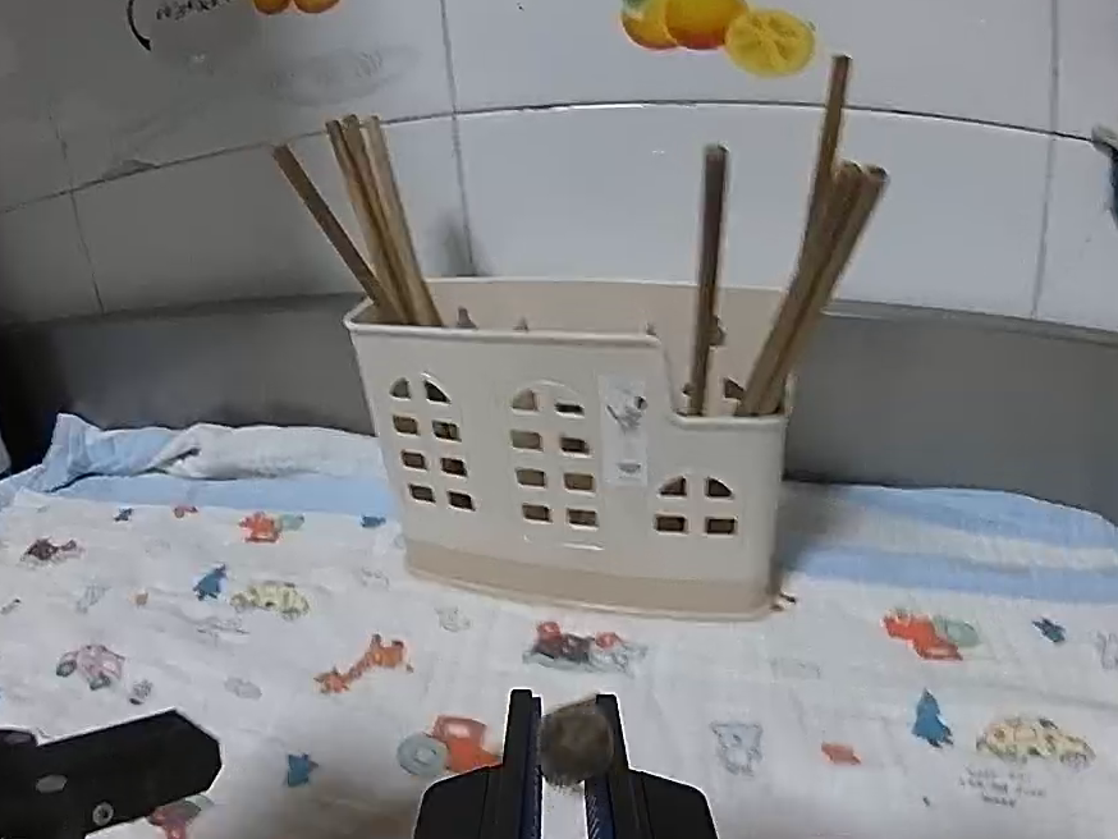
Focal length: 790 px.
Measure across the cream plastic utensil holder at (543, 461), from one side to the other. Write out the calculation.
Actual size ≈ 15.3 cm
Opposite edges: (558, 601), (570, 281)
Size in pixels = √((570 - 558)² + (601 - 281)²) = 320 px
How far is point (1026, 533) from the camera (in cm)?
39.5
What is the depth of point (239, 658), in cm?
36.9
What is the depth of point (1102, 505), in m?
0.394
